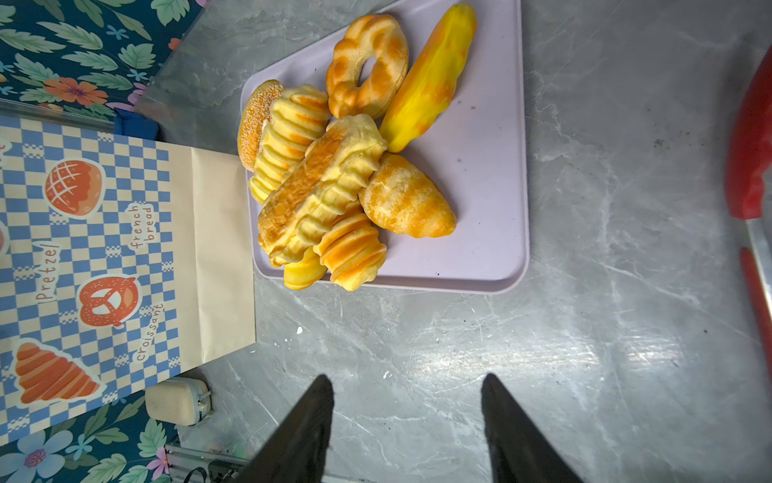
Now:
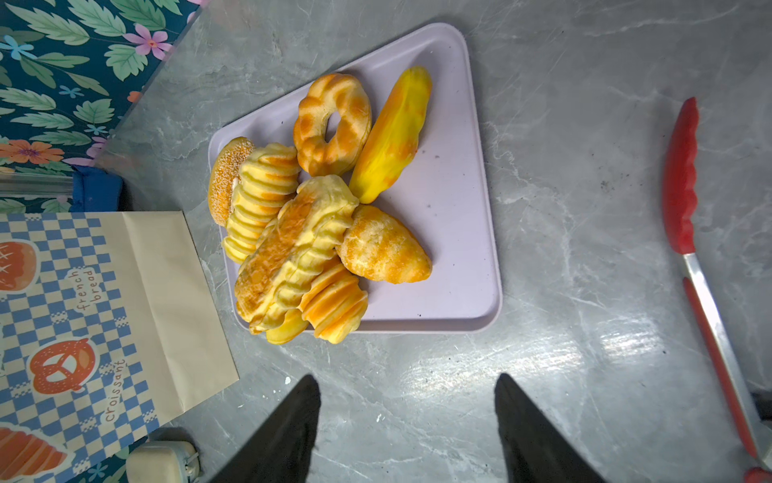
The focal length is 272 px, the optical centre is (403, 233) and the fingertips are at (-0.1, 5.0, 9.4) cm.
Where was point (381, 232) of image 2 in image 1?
[408, 180]
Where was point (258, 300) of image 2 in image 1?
[280, 232]
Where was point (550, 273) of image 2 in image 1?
[584, 237]
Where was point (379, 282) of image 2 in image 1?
[400, 236]
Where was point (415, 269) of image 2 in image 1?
[439, 221]
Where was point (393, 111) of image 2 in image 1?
[433, 49]
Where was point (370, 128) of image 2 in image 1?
[406, 72]
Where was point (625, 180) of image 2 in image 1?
[684, 139]
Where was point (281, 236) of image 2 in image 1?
[307, 171]
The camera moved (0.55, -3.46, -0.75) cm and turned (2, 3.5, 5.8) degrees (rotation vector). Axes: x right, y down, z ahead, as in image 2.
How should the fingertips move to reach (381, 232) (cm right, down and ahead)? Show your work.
Match in image 1: (408, 180)
Lens distortion: small, but non-square pixels can throw off triangulation
Depth ≈ 25.5 cm
Right of the camera = (x − centre x) × depth ÷ focal length = (381 − 403) × 25.5 ÷ 272 = -2.1 cm
Down from the camera = (y − centre y) × depth ÷ focal length = (232 − 233) × 25.5 ÷ 272 = -0.1 cm
From the fingertips = (right, down, depth) − fingertips = (-2.1, -0.1, 25.5) − (-0.1, 5.0, 9.4) = (-2.0, -5.1, 16.1) cm
Would closing now pinch that exact spot? no
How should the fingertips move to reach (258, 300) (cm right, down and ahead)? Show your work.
Match in image 1: (280, 232)
Lens distortion: small, but non-square pixels can throw off triangulation
Depth ≈ 22.8 cm
Right of the camera ≈ -12.3 cm
Down from the camera ≈ 5.4 cm
From the fingertips = (right, down, depth) − fingertips = (-12.3, 5.4, 22.8) − (-0.1, 5.0, 9.4) = (-12.2, 0.4, 13.4) cm
Would closing now pinch that exact spot? no
